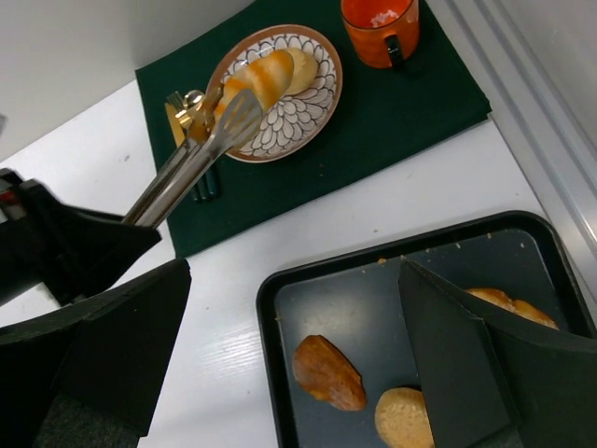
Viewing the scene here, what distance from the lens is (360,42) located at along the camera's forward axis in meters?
0.44

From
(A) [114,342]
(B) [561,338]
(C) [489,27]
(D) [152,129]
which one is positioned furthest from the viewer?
(D) [152,129]

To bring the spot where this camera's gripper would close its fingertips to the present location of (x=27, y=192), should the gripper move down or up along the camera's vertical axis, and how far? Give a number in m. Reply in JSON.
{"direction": "up", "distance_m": 0.038}

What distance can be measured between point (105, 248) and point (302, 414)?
0.29 meters

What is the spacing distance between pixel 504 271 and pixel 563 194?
10.4 centimetres

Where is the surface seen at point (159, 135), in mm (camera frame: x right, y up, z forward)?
(-238, 139, 592)

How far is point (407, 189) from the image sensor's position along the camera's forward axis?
0.45 metres

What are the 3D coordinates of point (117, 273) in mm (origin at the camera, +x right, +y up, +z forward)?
(-162, -45, 311)

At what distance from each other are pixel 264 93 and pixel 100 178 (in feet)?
1.32

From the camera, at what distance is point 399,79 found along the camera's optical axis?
1.539ft

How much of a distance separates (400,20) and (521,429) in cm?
43.3

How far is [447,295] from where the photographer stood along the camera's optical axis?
10.0 cm

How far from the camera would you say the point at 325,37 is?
1.579 ft

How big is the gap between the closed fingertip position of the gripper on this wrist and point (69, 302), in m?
0.22

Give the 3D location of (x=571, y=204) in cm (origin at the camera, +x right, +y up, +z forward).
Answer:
(28.1, 1.7, 38.5)

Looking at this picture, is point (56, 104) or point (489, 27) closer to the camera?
point (489, 27)

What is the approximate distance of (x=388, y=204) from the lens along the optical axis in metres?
0.45

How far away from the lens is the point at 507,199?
15.98 inches

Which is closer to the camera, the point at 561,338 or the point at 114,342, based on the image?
the point at 561,338

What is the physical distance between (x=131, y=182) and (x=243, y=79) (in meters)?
0.33

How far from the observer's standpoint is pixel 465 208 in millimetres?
419

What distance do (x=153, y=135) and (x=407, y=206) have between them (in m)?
0.42

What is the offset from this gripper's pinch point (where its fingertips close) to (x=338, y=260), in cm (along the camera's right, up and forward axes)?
(4.3, -2.8, 28.9)

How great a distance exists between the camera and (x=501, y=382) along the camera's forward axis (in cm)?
6.6

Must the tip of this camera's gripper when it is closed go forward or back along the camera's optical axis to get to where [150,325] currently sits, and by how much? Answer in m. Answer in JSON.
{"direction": "back", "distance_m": 0.032}

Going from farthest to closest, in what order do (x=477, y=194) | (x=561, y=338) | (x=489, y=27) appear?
(x=489, y=27), (x=477, y=194), (x=561, y=338)
